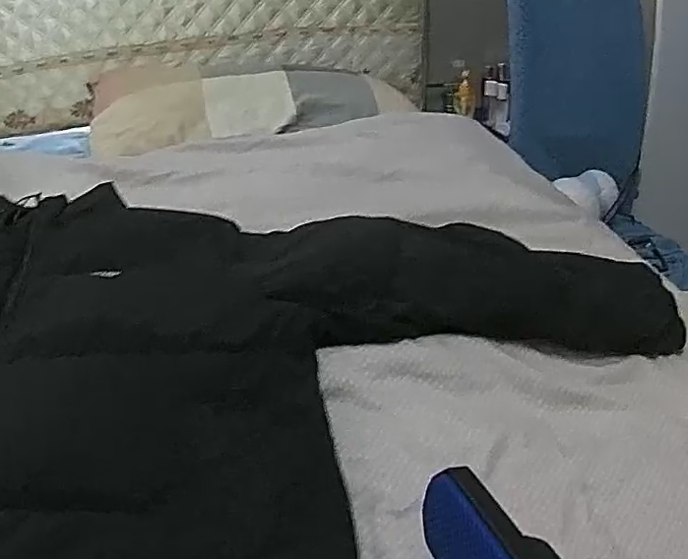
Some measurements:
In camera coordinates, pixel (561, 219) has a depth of 826mm.
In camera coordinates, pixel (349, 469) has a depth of 424mm.
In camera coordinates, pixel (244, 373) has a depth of 471mm.
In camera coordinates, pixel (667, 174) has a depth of 1312mm.
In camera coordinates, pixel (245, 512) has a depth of 350mm.
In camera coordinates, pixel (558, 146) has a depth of 1153mm.
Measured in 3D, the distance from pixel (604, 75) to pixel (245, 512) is 1133mm.
